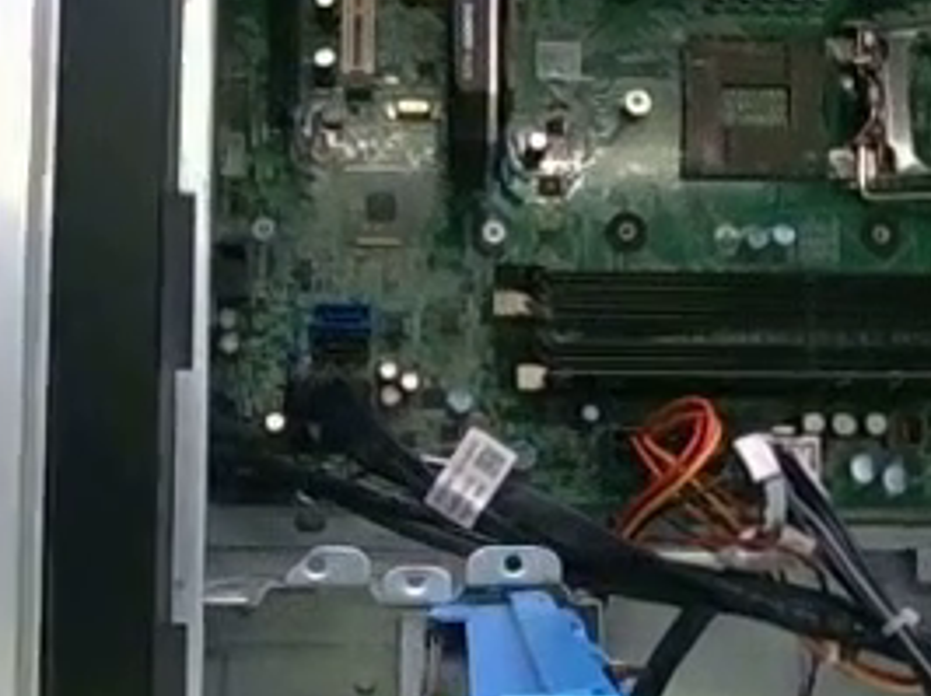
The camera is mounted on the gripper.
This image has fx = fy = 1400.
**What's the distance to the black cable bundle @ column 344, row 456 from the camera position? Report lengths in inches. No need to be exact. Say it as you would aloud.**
Fourteen inches

